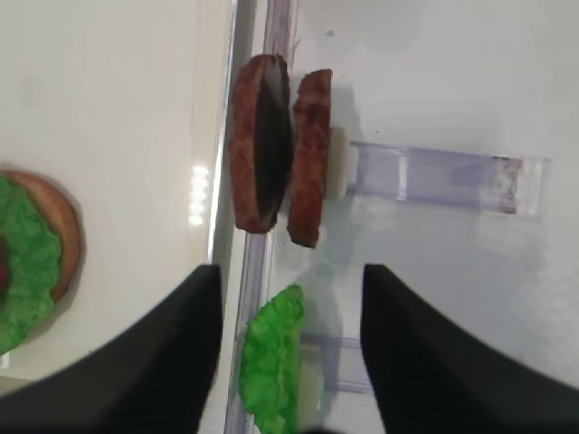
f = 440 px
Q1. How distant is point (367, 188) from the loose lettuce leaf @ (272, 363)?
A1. Around 12.5 centimeters

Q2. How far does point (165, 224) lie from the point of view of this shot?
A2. Around 28.7 centimeters

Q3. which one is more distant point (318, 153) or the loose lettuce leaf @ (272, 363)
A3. The loose lettuce leaf @ (272, 363)

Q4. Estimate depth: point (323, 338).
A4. Around 28.8 centimeters

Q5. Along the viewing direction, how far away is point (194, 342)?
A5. Around 9.9 centimeters

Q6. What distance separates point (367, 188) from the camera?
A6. Around 28.2 centimeters

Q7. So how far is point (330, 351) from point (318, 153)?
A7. Around 15.6 centimeters

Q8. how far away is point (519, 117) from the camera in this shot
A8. Around 27.6 centimeters

